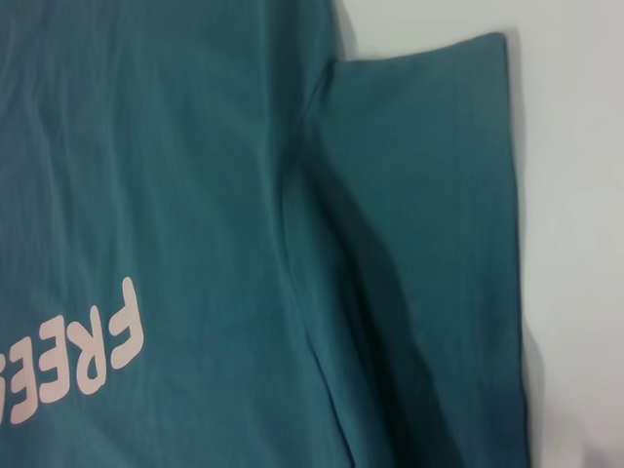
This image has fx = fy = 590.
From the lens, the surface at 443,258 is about 228 millimeters away.
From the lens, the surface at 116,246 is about 360 millimeters away.
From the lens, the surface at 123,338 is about 342 millimeters away.
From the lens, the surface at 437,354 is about 225 millimeters away.
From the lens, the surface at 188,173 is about 328 millimeters away.
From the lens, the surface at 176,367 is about 309 millimeters away.
